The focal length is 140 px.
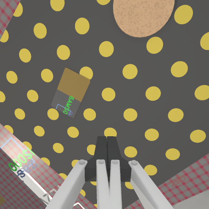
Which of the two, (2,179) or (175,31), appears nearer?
(175,31)

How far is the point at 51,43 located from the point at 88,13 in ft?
0.278

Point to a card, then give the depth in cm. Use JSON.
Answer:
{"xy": [70, 92], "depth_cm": 27.8}

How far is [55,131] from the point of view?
1.015 ft

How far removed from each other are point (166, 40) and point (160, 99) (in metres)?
0.096

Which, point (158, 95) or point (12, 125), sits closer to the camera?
point (158, 95)

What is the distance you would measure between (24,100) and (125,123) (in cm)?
21.6

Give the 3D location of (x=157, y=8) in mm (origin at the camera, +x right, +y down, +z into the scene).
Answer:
(79, -143, 214)

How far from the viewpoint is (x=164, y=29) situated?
223mm

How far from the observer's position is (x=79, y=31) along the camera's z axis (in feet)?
0.808

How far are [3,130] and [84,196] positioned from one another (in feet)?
0.803

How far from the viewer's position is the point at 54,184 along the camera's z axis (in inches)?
13.77

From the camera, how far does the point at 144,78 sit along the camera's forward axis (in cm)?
24.8

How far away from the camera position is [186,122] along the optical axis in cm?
25.5

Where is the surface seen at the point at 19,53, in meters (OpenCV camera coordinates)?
(-0.163, -0.099, 0.276)

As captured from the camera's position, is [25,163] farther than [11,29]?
Yes

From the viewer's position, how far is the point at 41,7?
0.247 meters

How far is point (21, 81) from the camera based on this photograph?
0.958 ft

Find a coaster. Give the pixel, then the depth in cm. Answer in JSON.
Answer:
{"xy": [142, 15], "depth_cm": 22.0}
